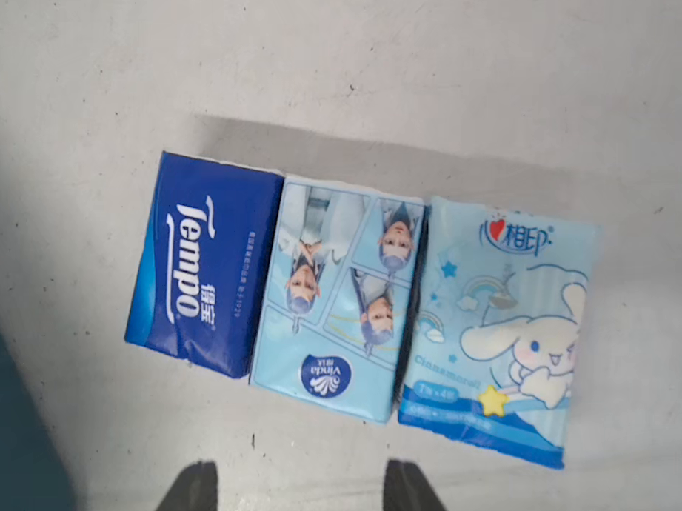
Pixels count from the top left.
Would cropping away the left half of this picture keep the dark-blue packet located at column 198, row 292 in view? no
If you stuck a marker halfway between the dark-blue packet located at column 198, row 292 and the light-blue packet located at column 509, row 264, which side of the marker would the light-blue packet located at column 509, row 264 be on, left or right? right
